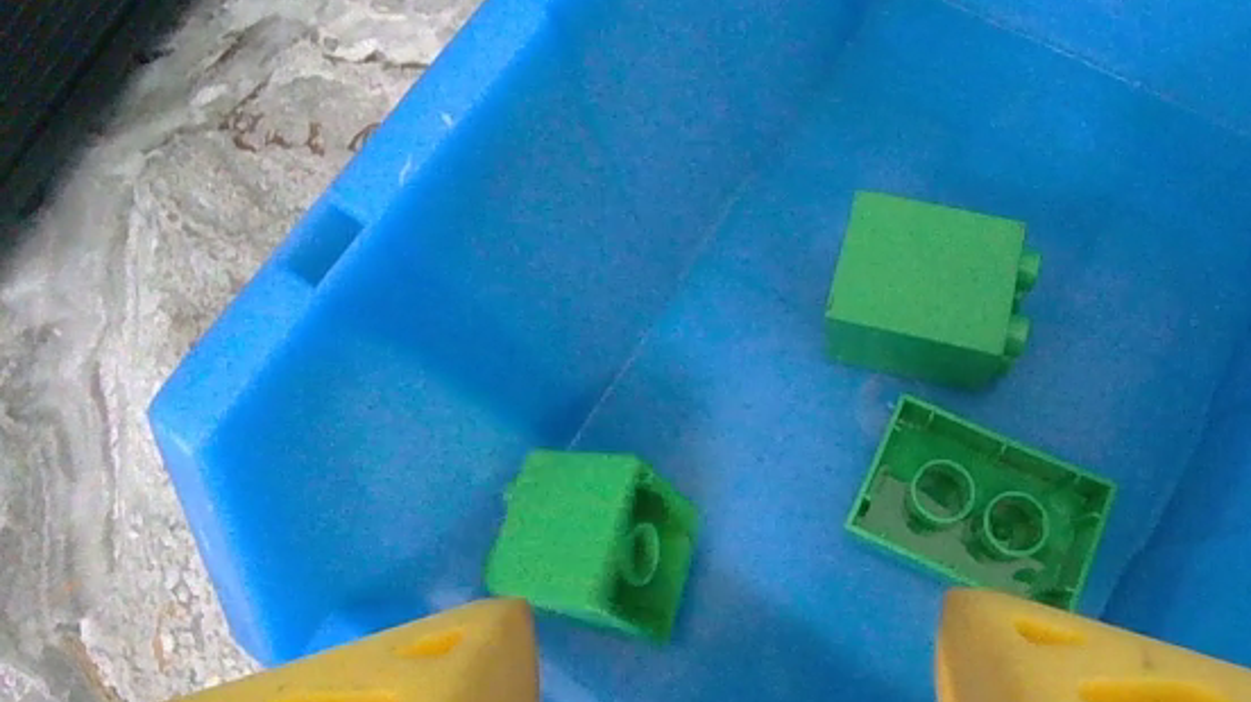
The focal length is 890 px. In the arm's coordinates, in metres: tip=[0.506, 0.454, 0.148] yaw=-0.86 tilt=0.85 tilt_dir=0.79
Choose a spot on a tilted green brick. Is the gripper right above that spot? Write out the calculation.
Tilted green brick: pixel (592, 540)
Going straight down, the gripper lands at: (787, 661)
Gap right in the image ≈ -0.037 m
Gap up in the image ≈ 0.023 m
Image right, in the arm's axes = (cos(yaw), sin(yaw)) = (cos(-0.86), sin(-0.86)) = (0.652, -0.758)
Image up, in the arm's axes = (-sin(yaw), cos(yaw)) = (0.758, 0.652)
Move = gap right × image right + gap up × image up = -0.037 × (0.652, -0.758) + 0.023 × (0.758, 0.652) = (-0.007, 0.043) m
Goal = tip + move = (0.506, 0.454) + (-0.007, 0.043) = (0.499, 0.497) m
Length of the move = √((-0.007)² + 0.043²) = 0.044 m
Lined up (within 0.02 m)? 0.044 ≥ 0.02, so no
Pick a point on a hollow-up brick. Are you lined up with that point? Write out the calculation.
Hollow-up brick: pixel (984, 506)
Going straight down, the gripper lands at: (787, 661)
Gap right in the image ≈ 0.045 m
Gap up in the image ≈ 0.031 m
Image right, in the arm's axes = (cos(yaw), sin(yaw)) = (cos(-0.86), sin(-0.86)) = (0.652, -0.758)
Image up, in the arm's axes = (-sin(yaw), cos(yaw)) = (0.758, 0.652)
Move = gap right × image right + gap up × image up = 0.045 × (0.652, -0.758) + 0.031 × (0.758, 0.652) = (0.053, -0.014) m
Goal = tip + move = (0.506, 0.454) + (0.053, -0.014) = (0.559, 0.440) m
Length of the move = √(0.053² + (-0.014)²) = 0.055 m
Lined up (within 0.02 m)? 0.055 ≥ 0.02, so no
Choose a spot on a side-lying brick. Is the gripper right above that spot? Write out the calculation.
Side-lying brick: pixel (923, 290)
Going straight down, the gripper lands at: (787, 661)
Gap right in the image ≈ 0.034 m
Gap up in the image ≈ 0.073 m
Image right, in the arm's axes = (cos(yaw), sin(yaw)) = (cos(-0.86), sin(-0.86)) = (0.652, -0.758)
Image up, in the arm's axes = (-sin(yaw), cos(yaw)) = (0.758, 0.652)
Move = gap right × image right + gap up × image up = 0.034 × (0.652, -0.758) + 0.073 × (0.758, 0.652) = (0.078, 0.022) m
Goal = tip + move = (0.506, 0.454) + (0.078, 0.022) = (0.584, 0.476) m
Length of the move = √(0.078² + 0.022²) = 0.081 m
Lined up (within 0.02 m)? 0.081 ≥ 0.02, so no
